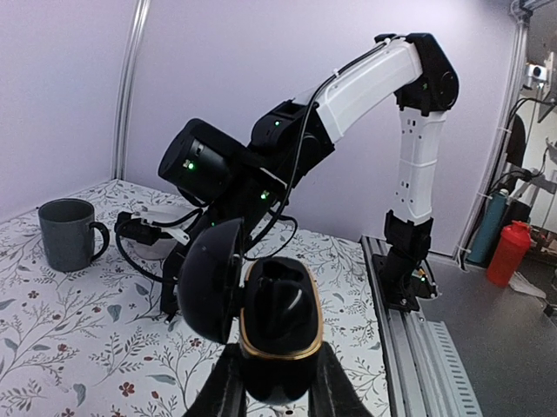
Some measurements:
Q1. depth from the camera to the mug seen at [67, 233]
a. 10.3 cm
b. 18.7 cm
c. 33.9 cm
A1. c

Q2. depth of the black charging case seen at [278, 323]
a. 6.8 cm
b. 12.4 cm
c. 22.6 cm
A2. a

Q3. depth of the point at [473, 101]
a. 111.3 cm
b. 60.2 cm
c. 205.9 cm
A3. b

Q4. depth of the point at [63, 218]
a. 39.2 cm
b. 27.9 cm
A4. a

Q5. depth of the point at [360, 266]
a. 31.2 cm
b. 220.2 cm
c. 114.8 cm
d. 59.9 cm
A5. d

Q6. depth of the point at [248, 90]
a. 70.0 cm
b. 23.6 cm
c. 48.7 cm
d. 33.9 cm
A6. a

